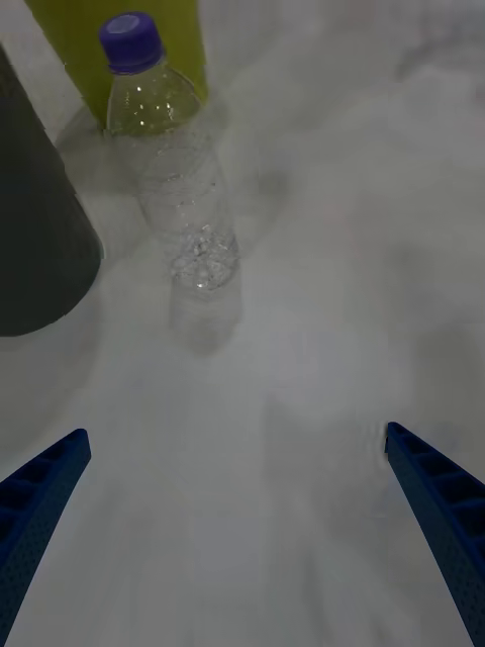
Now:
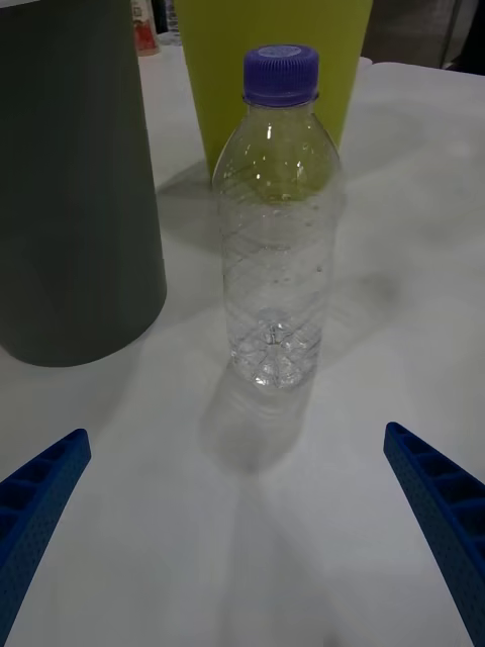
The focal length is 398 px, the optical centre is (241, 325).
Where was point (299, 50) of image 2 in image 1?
[137, 19]
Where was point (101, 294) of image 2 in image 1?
[50, 258]
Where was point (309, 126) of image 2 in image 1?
[166, 75]
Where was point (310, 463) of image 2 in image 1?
[256, 329]
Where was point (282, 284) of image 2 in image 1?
[190, 203]
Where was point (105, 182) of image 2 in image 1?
[19, 163]
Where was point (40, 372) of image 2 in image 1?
[23, 339]
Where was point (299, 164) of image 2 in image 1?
[168, 105]
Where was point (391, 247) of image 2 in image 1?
[275, 142]
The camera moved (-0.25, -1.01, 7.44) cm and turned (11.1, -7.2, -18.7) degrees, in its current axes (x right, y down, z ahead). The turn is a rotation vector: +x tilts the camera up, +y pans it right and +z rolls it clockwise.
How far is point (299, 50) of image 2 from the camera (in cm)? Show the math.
In image 1: (137, 19)
Lens distortion: small
Corrected for the turn = (137, 19) rotated by (-11.1, 7.2, 18.7) degrees = (276, 121)
Shift in y = 121 − 50 = 71 px
Pixels from centre = 121 − 325 = -204 px
Depth = (focal length × move down − pixels from centre × move ahead) / shift = (398 × (-1.01) − (-204) × 7.44) / 71 = (-401.98 − (-1517.76)) / 71 = 1115.78 / 71 = 15.7 cm
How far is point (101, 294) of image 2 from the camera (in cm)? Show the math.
In image 1: (50, 258)
Lens distortion: small
Corrected for the turn = (50, 258) rotated by (-11.1, 7.2, 18.7) degrees = (128, 290)
Shift in x = 128 − 101 = 27 px
Pixels from centre = 128 − 241 = -113 px
Depth = (focal length × move right − pixels from centre × move ahead) / shift = (398 × (-0.25) − (-113) × 7.44) / 27 = (-99.5 − (-840.72)) / 27 = 741.22 / 27 = 27.5 cm
